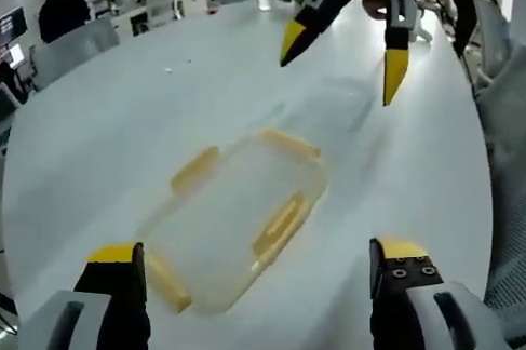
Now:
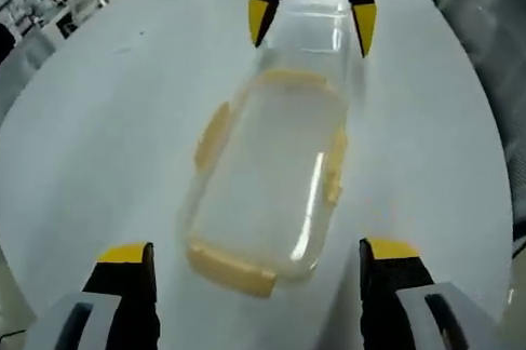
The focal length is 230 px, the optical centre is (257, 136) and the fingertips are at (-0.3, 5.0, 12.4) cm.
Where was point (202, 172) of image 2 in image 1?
[175, 196]
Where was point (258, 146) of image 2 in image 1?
[229, 191]
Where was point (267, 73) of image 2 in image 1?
[268, 131]
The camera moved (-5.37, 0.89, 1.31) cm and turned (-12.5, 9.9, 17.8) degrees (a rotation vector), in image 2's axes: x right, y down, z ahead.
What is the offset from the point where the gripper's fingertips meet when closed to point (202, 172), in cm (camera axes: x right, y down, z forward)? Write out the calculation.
Match in image 1: (175, 196)
Lens distortion: small
With the camera's turn undone = (175, 196) rotated by (12.5, -9.9, -17.8) degrees = (148, 176)
Disparity in x = 148 − 202 = -54 px
Pixels from centre = 148 − 257 = -109 px
Depth = (focal length × move right − pixels from centre × move ahead) / disparity = (230 × (-5.37) − (-109) × 1.31) / (-54) = (-1235.1 − (-142.79)) / (-54) = -1092.31 / (-54) = 20.2 cm
Right of the camera = (x − centre x) × depth / focal length = (202 − 257) × 20.2 / 230 = -4.8 cm
Down from the camera = (y − centre y) × depth / focal length = (172 − 136) × 20.2 / 230 = 3.2 cm
From the fingertips = (right, down, depth) − fingertips = (-4.8, 3.2, 20.2) − (-0.3, 5.0, 12.4) = (-4.5, -1.8, 7.8) cm
Between the fingers? no
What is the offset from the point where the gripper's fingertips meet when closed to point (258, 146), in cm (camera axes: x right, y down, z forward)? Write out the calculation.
Match in image 1: (229, 191)
Lens distortion: small
With the camera's turn undone = (229, 191) rotated by (12.5, -9.9, -17.8) degrees = (200, 153)
Disparity in x = 200 − 258 = -58 px
Pixels from centre = 200 − 257 = -57 px
Depth = (focal length × move right − pixels from centre × move ahead) / disparity = (230 × (-5.37) − (-57) × 1.31) / (-58) = (-1235.1 − (-74.67)) / (-58) = -1160.43 / (-58) = 20.0 cm
Right of the camera = (x − centre x) × depth / focal length = (258 − 257) × 20.0 / 230 = 0.1 cm
Down from the camera = (y − centre y) × depth / focal length = (146 − 136) × 20.0 / 230 = 0.9 cm
From the fingertips = (right, down, depth) − fingertips = (0.1, 0.9, 20.0) − (-0.3, 5.0, 12.4) = (0.4, -4.1, 7.6) cm
Between the fingers? no
